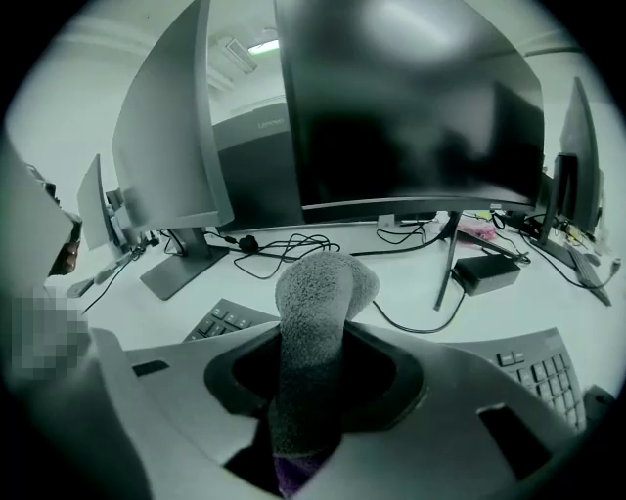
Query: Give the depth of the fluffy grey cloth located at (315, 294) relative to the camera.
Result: ~0.091 m
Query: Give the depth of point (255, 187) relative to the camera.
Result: ~0.363 m
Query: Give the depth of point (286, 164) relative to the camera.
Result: ~0.328 m
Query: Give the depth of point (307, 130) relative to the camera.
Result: ~0.100 m
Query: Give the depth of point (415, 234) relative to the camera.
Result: ~0.305 m
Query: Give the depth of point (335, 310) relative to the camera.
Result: ~0.085 m
